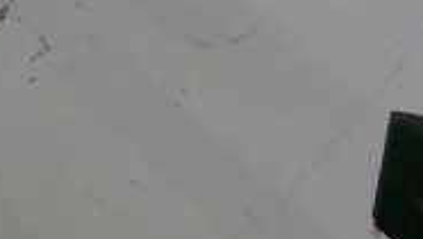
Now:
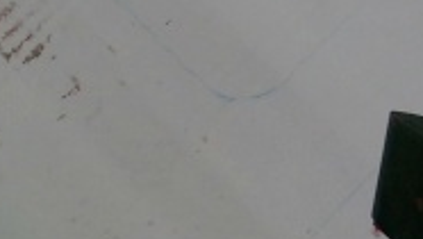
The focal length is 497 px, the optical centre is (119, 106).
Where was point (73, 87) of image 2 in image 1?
[43, 48]
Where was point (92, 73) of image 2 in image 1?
[60, 32]
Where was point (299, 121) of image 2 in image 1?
[282, 62]
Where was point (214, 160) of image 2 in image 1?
[195, 111]
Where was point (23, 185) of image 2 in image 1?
out of view
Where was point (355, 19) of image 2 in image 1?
out of view
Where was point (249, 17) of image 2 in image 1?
out of view
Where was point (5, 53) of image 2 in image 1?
out of view
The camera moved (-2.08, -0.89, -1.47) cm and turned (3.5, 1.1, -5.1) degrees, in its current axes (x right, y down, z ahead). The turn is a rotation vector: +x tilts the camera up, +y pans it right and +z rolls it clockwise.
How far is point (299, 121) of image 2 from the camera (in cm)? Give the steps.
In image 1: (282, 62)
Lens distortion: small
Corrected for the turn = (282, 62) rotated by (-3.5, -1.1, 5.1) degrees = (273, 107)
Parallax in x = 273 - 299 = -26 px
Pixels from centre = 273 - 119 = 154 px
Depth = (focal length · move right - pixels from centre · move ahead) / parallax = (497 · (-2.08) - 154 · (-1.47)) / (-26) = (-1033.76 - (-226.38)) / (-26) = -807.38 / (-26) = 31.1 cm
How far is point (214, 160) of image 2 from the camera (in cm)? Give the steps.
In image 1: (195, 111)
Lens distortion: small
Corrected for the turn = (195, 111) rotated by (-3.5, -1.1, 5.1) degrees = (183, 148)
Parallax in x = 183 - 214 = -31 px
Pixels from centre = 183 - 119 = 64 px
Depth = (focal length · move right - pixels from centre · move ahead) / parallax = (497 · (-2.08) - 64 · (-1.47)) / (-31) = (-1033.76 - (-94.08)) / (-31) = -939.68 / (-31) = 30.3 cm
